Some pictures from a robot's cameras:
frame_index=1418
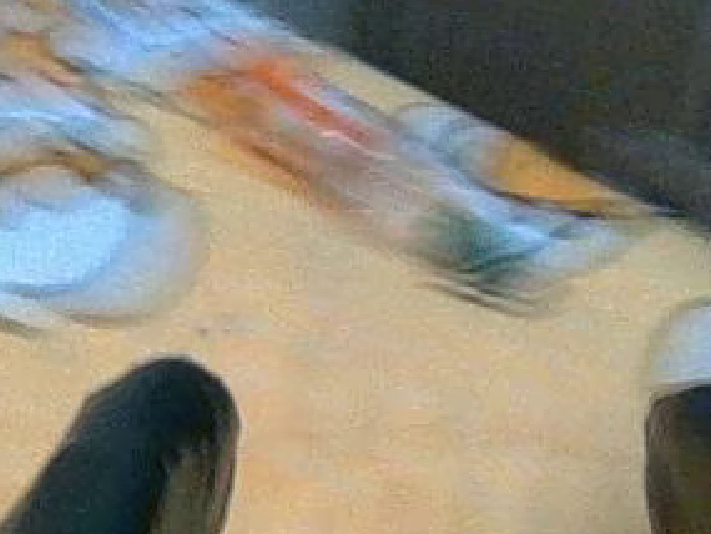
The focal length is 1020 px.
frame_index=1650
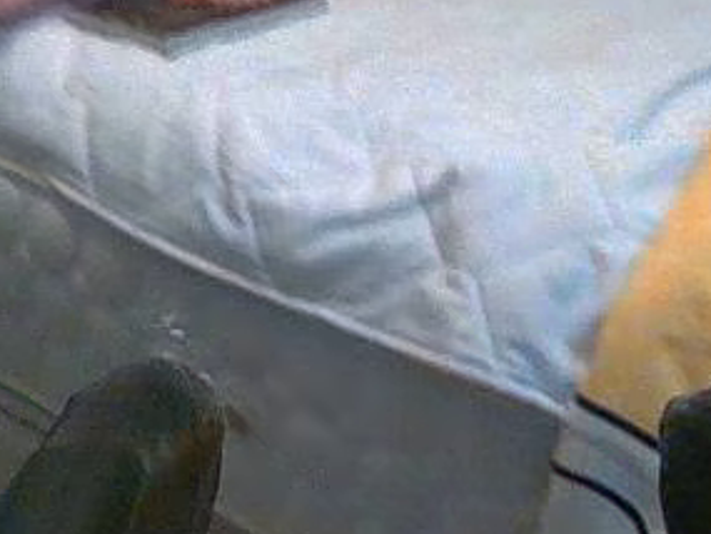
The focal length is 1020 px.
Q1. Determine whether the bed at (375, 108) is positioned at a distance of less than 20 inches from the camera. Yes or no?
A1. No

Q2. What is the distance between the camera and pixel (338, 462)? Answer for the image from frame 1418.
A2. Roughly 13.6 inches

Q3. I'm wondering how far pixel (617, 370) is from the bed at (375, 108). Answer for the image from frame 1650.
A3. Roughly 11.4 inches

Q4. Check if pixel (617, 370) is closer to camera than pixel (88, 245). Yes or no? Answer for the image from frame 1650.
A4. Yes

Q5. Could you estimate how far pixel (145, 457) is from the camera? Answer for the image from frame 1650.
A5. Roughly 3.1 inches

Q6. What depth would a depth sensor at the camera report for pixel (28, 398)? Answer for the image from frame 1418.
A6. Roughly 13.8 inches

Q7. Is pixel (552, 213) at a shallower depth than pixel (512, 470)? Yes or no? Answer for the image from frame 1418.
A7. No

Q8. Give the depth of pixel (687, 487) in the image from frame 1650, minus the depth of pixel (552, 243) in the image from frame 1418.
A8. -15.1 inches

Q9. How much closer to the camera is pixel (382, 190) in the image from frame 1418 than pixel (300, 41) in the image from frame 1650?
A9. 13.2 inches

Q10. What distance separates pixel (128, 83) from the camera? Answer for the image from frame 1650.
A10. Roughly 30.6 inches

